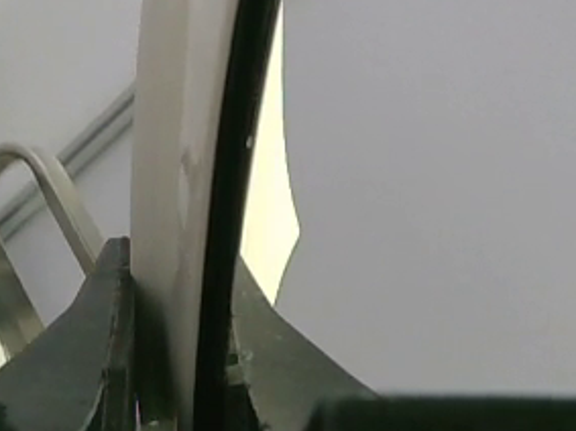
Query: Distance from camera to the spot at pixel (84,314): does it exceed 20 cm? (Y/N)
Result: N
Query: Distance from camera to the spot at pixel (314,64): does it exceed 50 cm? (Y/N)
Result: Y
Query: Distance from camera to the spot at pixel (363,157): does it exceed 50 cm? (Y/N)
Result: Y
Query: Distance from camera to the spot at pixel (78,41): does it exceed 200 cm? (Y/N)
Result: N
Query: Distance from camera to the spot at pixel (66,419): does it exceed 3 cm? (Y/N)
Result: Y
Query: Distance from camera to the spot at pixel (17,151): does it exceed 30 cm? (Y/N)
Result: Y
